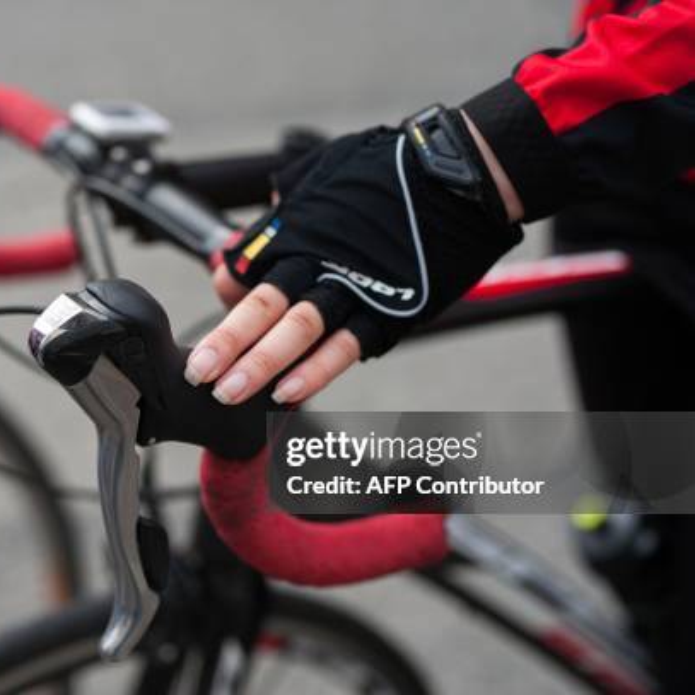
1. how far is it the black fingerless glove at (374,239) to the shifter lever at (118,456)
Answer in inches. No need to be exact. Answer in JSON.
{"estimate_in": 6}
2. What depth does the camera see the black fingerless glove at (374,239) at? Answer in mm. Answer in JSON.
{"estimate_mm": 790}
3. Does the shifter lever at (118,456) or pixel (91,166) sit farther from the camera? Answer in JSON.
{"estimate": "pixel (91,166)"}
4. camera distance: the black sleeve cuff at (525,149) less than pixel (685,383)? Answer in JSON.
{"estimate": true}
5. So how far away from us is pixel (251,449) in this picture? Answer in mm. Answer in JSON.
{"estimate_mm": 782}
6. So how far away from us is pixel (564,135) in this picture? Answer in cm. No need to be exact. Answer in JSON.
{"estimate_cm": 80}
